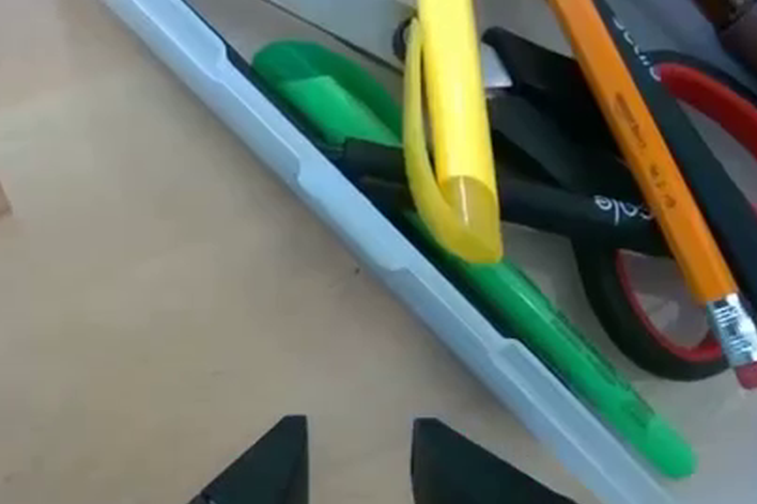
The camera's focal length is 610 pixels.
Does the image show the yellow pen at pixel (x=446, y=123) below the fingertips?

No.

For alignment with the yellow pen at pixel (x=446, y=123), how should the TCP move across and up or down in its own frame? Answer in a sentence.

Move the gripper 1.8 centimeters right and 5.4 centimeters up.

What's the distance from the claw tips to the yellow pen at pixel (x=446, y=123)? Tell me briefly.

Around 6.5 centimeters, I'd say.

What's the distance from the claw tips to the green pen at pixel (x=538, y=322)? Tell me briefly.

Around 5.6 centimeters, I'd say.

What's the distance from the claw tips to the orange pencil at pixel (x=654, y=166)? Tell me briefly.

Around 9.2 centimeters, I'd say.

